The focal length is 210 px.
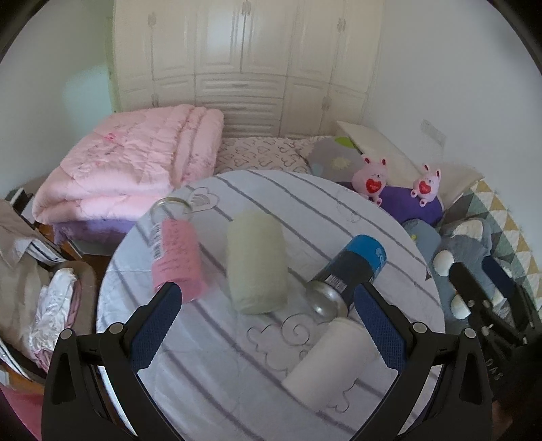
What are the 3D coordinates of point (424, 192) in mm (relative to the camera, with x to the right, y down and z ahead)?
(635, -122, 657)

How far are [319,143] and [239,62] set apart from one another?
3.344ft

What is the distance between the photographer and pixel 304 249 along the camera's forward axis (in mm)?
314

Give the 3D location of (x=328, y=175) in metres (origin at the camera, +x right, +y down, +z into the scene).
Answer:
(0.333, -0.254, 1.068)

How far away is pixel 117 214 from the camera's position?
69.1 centimetres

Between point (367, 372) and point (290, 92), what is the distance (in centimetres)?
194.5

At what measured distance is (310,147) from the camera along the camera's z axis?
130.0 centimetres

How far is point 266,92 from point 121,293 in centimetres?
185.0

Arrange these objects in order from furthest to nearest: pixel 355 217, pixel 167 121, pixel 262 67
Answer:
pixel 262 67 → pixel 167 121 → pixel 355 217

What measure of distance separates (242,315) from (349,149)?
3.996 feet

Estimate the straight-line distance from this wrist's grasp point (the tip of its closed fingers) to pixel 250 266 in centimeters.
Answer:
9.0

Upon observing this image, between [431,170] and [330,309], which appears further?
[431,170]

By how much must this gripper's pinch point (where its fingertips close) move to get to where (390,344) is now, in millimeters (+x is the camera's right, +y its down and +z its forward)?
(51, 15, -67)

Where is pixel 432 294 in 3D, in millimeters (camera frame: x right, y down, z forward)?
(292, 126, 266)

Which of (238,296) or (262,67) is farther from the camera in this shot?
(262,67)

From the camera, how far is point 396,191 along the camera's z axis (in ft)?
2.245

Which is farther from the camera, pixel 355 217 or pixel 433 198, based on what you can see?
pixel 433 198

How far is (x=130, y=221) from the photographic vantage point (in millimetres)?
719

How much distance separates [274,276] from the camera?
21.6 cm

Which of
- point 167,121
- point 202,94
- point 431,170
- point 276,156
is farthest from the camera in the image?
point 202,94

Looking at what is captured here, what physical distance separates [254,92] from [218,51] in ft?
1.680

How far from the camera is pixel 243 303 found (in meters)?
0.207

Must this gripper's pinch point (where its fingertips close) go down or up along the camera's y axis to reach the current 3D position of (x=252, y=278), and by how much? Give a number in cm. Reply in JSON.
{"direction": "down", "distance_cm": 2.2}

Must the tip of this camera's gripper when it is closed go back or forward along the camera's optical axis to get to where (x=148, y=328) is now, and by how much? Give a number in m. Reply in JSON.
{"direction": "back", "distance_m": 0.061}

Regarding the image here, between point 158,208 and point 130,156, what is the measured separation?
2.328 ft

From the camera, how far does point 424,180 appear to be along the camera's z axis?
2.141ft

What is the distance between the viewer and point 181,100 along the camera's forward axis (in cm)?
152.8
